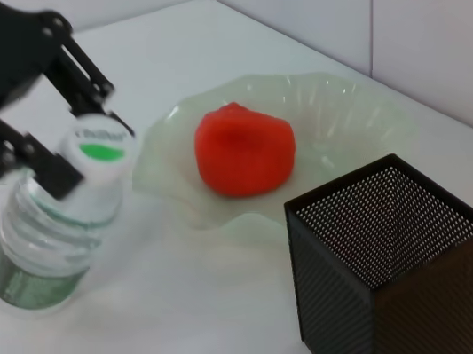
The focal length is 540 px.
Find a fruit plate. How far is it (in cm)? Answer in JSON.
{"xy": [348, 123], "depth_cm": 48.8}
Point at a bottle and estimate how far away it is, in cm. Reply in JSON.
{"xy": [28, 274], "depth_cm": 31.9}
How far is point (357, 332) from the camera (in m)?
0.247
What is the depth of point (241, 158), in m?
0.428
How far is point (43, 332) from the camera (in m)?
0.355
